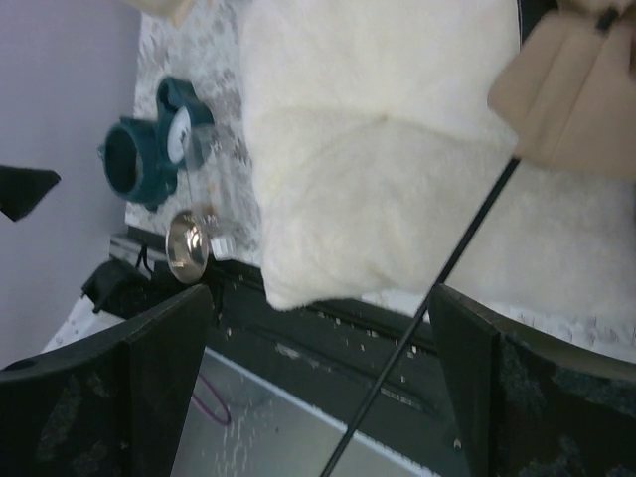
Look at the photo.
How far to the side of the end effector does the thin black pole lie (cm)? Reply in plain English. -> From here, 11 centimeters right.
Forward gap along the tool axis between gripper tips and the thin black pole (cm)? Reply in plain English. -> 9 centimeters in the pointing direction.
